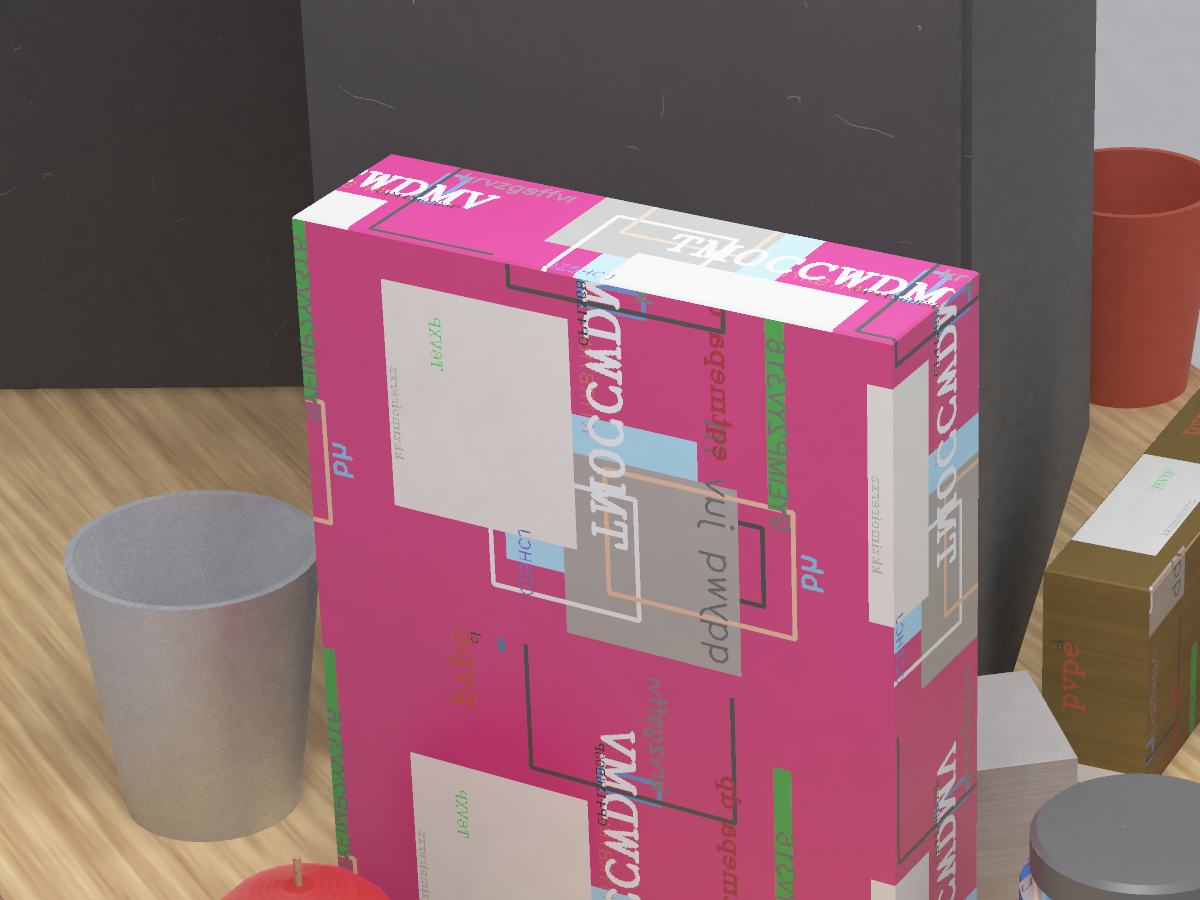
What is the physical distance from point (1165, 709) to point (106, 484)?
47.6 cm

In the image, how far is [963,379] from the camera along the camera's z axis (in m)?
1.296

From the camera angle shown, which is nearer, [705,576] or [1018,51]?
[705,576]

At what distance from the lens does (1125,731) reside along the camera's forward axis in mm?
1524

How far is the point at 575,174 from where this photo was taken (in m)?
1.444

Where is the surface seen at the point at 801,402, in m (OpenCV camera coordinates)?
(0.059, -0.014, 1.273)

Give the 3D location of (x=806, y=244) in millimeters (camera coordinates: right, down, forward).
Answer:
(62, -62, 1312)

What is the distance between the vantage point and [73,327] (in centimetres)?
184.6

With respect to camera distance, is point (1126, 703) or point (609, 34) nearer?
point (609, 34)

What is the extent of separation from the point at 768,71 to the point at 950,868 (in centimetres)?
26.4

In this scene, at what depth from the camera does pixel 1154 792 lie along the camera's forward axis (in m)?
1.327

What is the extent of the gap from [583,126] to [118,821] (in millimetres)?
309

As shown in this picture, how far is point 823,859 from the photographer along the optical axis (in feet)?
4.393

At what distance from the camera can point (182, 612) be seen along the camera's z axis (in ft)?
4.829

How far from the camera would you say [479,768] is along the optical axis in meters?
1.398

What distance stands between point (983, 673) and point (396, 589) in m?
0.253

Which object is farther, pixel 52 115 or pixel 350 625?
pixel 52 115
